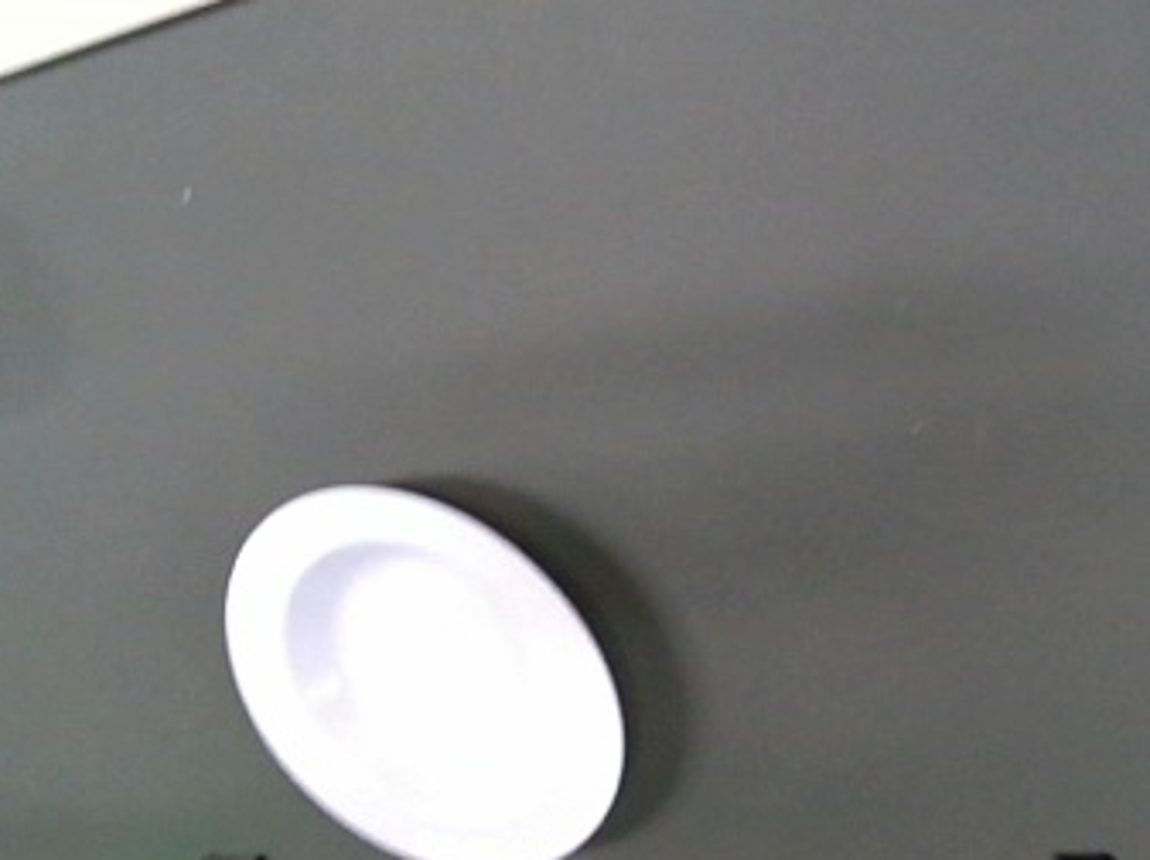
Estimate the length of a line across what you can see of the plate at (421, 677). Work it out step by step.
Physical span ≈ 21.8 cm
Edges: (262, 522), (581, 840)
Apparent span = sqrt((581 - 262)^2 + (840 - 522)^2) = 450 px
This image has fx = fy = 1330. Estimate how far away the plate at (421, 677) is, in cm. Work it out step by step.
Depth = focal length * physical span / apparent span = 1330 * 21.8 / 450 = 64.4 cm
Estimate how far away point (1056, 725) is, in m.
0.57
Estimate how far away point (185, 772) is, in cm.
78.6
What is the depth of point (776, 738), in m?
0.62
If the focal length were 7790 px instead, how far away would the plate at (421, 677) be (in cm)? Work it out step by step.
Depth = focal length * physical span / apparent span = 7790 * 21.8 / 450 = 377.4 cm
